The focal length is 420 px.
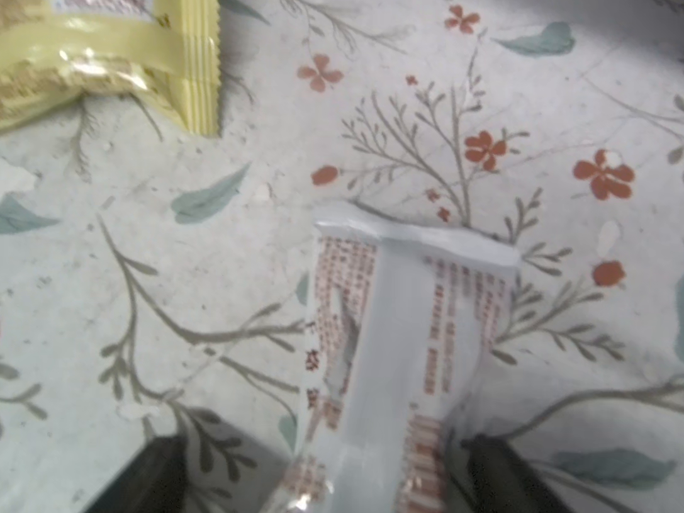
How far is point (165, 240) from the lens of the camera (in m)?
0.119

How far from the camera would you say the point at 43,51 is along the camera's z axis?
0.347 ft

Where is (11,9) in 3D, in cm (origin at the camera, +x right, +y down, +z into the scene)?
(-9.1, -6.4, 10.8)

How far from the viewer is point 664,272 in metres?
0.121

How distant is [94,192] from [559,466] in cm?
14.2

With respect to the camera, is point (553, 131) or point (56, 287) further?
point (553, 131)

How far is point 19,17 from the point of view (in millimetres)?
107

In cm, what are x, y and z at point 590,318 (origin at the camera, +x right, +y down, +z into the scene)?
(6.6, 1.5, 11.6)

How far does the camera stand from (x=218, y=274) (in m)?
0.116

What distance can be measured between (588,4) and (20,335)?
0.208 m

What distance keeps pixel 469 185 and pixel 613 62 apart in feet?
0.232

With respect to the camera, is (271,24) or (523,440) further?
(271,24)

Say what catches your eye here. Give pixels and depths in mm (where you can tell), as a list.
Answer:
- white packet [401,352]
- worktop [577,116]: 136 mm

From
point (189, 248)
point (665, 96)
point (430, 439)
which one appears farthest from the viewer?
point (665, 96)

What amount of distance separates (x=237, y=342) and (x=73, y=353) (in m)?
0.042

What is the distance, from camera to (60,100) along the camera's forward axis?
0.118 m

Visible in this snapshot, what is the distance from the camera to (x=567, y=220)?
0.409 feet

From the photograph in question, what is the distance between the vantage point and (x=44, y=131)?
12.8 cm
